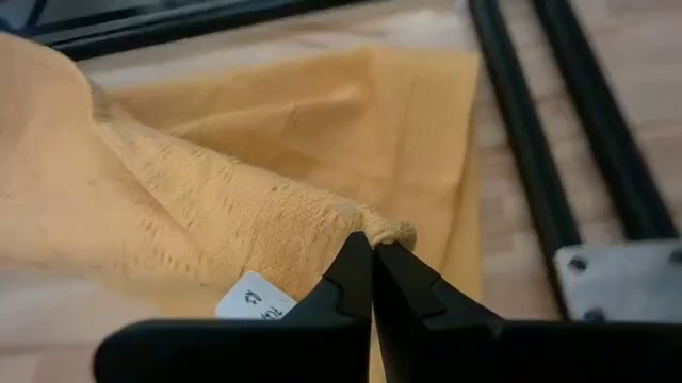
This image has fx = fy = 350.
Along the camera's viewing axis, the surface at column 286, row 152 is 29.4 centimetres out.
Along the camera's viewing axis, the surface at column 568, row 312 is 20.8 centimetres out.
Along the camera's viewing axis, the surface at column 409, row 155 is 27.6 centimetres out.
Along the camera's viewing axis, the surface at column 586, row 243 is 23.3 centimetres out.
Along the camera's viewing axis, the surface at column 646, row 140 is 25.3 centimetres out.
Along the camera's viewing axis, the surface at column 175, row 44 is 39.4 centimetres out.
